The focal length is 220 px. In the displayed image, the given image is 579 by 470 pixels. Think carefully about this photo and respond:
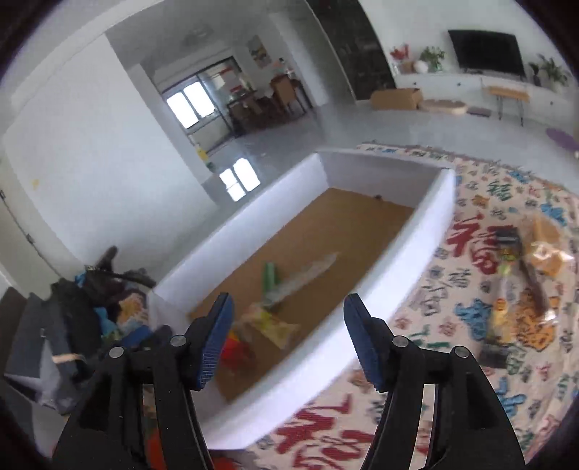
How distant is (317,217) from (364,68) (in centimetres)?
307.8

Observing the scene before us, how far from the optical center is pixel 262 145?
3.221m

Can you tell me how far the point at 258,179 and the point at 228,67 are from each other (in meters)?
3.982

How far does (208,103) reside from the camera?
4181mm

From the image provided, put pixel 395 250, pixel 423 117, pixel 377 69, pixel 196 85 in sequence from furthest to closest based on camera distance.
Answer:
pixel 196 85 > pixel 377 69 > pixel 423 117 > pixel 395 250

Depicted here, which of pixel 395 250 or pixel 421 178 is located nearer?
pixel 395 250

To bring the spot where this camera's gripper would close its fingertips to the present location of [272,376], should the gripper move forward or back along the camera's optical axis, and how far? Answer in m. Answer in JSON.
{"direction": "forward", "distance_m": 0.032}

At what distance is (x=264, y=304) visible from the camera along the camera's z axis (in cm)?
34.7

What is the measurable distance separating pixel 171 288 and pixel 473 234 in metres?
0.531

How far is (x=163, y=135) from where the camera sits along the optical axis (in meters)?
1.535

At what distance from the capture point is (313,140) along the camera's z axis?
2.443 m

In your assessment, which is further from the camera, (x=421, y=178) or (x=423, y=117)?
(x=423, y=117)

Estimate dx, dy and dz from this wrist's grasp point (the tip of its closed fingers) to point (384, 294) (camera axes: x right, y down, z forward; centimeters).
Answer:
(10.4, 2.2, 9.0)

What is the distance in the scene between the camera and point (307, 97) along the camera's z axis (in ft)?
11.951

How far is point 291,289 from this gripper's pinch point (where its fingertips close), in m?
0.222

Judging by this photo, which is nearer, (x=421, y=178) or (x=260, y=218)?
(x=421, y=178)

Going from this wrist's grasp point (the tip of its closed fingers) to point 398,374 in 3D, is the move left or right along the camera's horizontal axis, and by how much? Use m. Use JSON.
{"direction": "right", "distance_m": 0.036}

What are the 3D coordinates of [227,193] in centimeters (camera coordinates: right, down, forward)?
(-64.9, -51.1, 237.5)

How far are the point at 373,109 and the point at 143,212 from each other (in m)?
2.911

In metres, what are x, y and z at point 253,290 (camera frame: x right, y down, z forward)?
(-0.058, 0.089, 0.383)

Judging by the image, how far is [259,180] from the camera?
2.232m

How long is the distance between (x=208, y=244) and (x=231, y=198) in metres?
1.922

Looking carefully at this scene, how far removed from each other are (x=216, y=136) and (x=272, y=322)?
5152 mm

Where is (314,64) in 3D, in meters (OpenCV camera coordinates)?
(0.532, -3.332, 3.274)

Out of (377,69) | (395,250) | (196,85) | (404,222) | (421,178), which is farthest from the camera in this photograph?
(196,85)

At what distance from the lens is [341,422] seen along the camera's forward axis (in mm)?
179

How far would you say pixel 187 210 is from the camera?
1.888m
